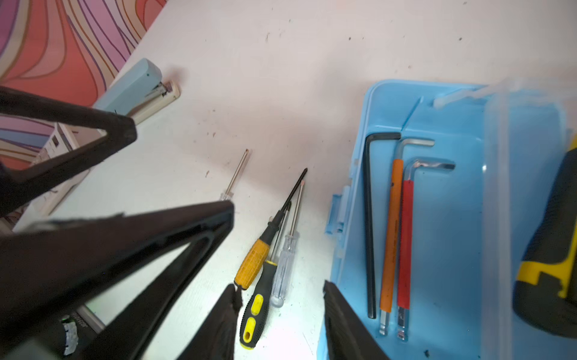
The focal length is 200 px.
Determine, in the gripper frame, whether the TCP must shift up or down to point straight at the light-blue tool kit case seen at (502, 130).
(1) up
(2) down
(1)
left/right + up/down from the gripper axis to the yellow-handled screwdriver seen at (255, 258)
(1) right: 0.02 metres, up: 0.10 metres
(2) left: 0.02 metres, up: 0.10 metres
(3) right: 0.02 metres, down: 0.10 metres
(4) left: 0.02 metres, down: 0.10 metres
(4)
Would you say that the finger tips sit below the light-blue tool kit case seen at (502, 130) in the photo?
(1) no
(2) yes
(2)
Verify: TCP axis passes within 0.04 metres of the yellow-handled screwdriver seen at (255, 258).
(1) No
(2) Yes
(1)
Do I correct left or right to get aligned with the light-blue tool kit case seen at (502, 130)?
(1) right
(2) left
(1)
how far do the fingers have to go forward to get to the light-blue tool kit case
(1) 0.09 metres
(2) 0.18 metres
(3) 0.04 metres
(1)
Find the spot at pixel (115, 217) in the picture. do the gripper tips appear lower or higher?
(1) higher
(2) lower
(2)
